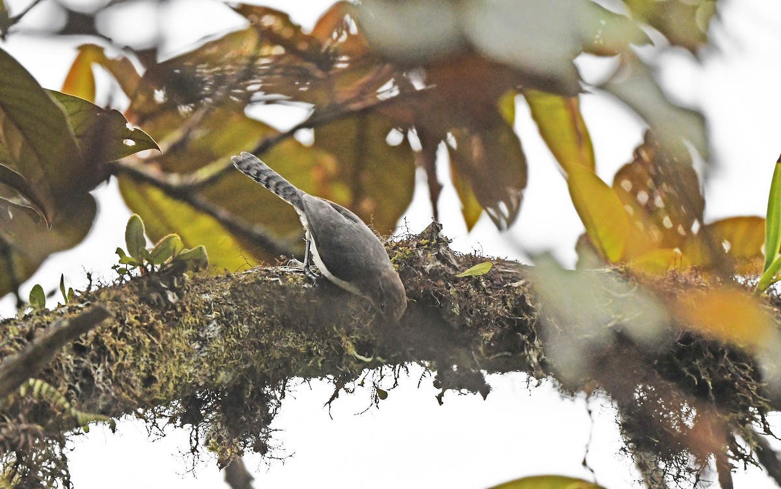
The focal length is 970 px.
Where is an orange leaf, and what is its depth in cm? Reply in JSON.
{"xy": [729, 243], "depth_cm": 54.7}
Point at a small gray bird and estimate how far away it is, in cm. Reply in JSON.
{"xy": [336, 242], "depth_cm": 47.4}
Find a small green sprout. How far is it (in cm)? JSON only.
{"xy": [155, 254], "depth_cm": 40.1}
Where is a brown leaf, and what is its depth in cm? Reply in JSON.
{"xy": [658, 198], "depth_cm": 54.2}
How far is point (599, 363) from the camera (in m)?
0.475
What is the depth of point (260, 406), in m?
0.441
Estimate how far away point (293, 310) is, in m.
0.433
